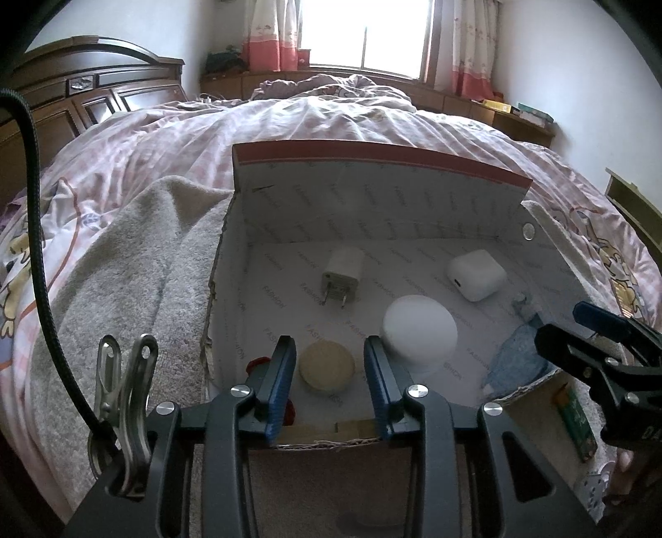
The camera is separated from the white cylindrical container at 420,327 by 11.8 cm.
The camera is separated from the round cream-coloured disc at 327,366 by 13.2 cm.
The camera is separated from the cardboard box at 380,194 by 19.5 cm.
